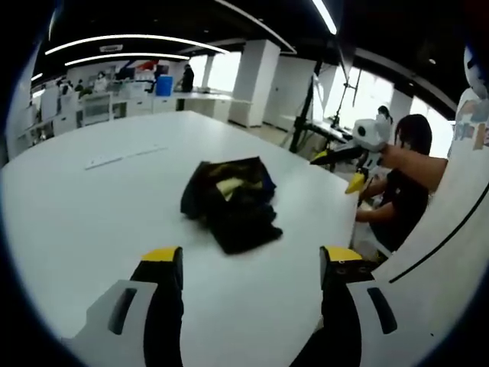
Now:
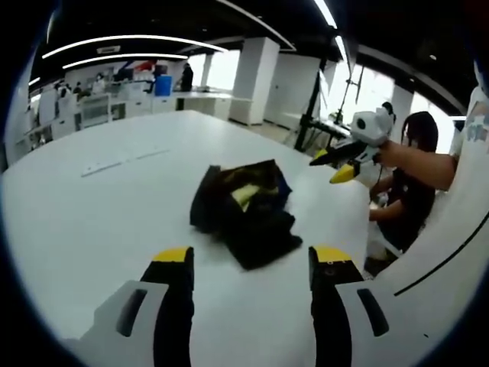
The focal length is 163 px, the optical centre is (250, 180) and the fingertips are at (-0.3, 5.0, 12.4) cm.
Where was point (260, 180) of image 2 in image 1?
[244, 175]
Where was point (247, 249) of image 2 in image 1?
[231, 236]
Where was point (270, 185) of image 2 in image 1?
[254, 179]
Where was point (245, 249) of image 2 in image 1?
[228, 236]
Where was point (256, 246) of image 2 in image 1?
[238, 233]
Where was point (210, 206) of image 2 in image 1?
[198, 195]
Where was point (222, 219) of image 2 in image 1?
[207, 207]
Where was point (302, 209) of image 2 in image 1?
[288, 205]
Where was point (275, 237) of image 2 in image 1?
[257, 228]
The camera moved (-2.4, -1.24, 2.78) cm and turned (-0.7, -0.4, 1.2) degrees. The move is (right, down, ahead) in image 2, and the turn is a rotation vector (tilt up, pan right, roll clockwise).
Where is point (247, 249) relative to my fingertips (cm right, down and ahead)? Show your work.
In image 1: (231, 236)
Lens distortion: too large to triangulate
Depth ≈ 21.0 cm
Right of the camera ≈ -0.4 cm
Down from the camera ≈ 9.6 cm
From the fingertips = (right, down, depth) - fingertips = (-0.4, 9.6, 21.0) - (-0.3, 5.0, 12.4) = (-0.1, 4.6, 8.6) cm
Between the fingers? no
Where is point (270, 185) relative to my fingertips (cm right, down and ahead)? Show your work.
In image 1: (254, 179)
Lens distortion: small
Without the rotation = (254, 179) rotated by (0.7, 0.4, -1.2) degrees = (255, 177)
Parallax in x = 255 - 270 = -15 px
Pixels from centre = 255 - 250 = 5 px
Depth = (focal length × move right - pixels from centre × move ahead) / parallax = (163 × (-2.4) - 5 × 2.78) / (-15) = (-391.2 - 13.9) / (-15) = -405.1 / (-15) = 27.0 cm
Right of the camera = (x - centre x) × depth / focal length = (270 - 250) × 27.0 / 163 = 3.3 cm
Down from the camera = (y - centre y) × depth / focal length = (185 - 180) × 27.0 / 163 = 0.8 cm
From the fingertips = (right, down, depth) - fingertips = (3.3, 0.8, 27.0) - (-0.3, 5.0, 12.4) = (3.6, -4.2, 14.6) cm
Between the fingers? no
